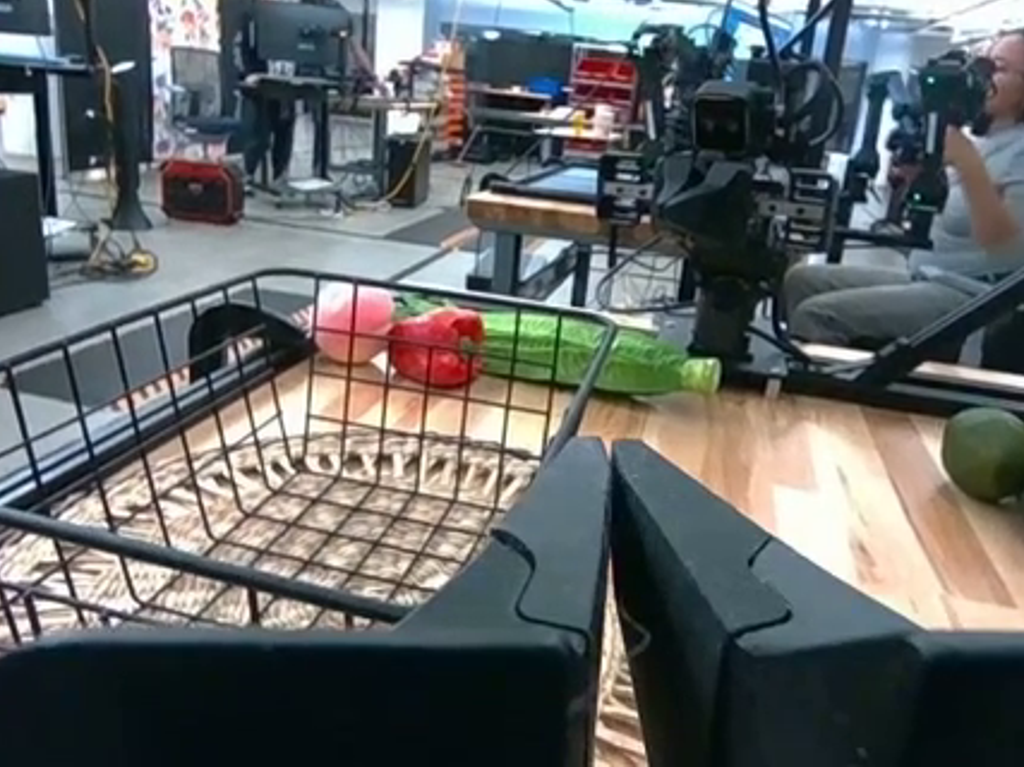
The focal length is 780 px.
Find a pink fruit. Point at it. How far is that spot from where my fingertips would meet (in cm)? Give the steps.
Where the fingertips would meet: pixel (621, 477), depth ≈ 11.0 cm
Pink fruit: pixel (356, 310), depth ≈ 66.6 cm
Ahead = object depth - fingertip depth = 66.6 - 11.0 = 55.6 cm
Right of the fingertips ≈ -17.6 cm
Down from the fingertips ≈ -4.6 cm
Straight-line distance = √(ahead² + right² + down²) = √(55.6² + (-17.6)² + (-4.6)²) = 58.5 cm
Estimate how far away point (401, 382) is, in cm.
66.9
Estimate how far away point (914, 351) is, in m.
0.71
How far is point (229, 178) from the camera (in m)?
4.97
